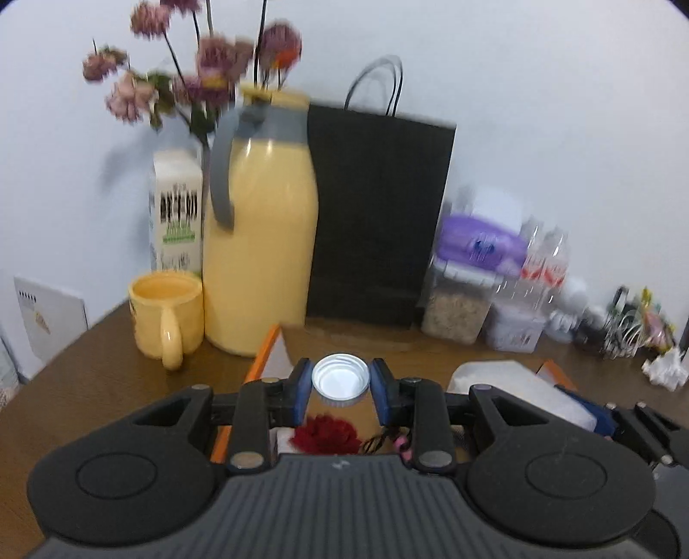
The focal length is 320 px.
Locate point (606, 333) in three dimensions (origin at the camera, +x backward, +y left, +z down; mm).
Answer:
(-546, -606, 104)

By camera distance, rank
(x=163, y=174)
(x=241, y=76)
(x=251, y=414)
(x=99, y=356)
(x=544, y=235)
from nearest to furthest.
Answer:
(x=251, y=414)
(x=99, y=356)
(x=241, y=76)
(x=163, y=174)
(x=544, y=235)

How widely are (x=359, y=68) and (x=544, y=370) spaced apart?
55.4cm

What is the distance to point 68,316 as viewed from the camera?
2.276ft

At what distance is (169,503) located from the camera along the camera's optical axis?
0.041 meters

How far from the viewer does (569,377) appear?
435 millimetres

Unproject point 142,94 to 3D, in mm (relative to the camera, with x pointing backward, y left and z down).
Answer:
(-305, 263, -254)

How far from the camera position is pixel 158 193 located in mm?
381

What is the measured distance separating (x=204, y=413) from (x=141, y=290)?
34.1 centimetres

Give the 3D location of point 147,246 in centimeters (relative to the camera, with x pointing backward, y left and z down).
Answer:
(-61.4, 42.9, -9.0)

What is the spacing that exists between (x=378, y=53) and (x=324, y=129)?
0.680ft

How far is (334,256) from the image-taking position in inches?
19.23

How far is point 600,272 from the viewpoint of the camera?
57.8 centimetres

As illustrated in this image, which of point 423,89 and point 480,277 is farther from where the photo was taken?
point 423,89

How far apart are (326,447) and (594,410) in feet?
0.627

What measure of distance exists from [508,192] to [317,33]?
46.4 centimetres

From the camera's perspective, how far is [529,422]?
2.93 inches

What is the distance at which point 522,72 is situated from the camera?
17.47 inches

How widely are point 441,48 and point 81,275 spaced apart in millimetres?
989

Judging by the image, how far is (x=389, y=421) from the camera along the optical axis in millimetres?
99

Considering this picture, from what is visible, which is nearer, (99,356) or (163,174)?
(99,356)

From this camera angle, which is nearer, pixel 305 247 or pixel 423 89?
pixel 305 247

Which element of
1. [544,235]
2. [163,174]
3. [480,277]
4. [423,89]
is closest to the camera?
[163,174]
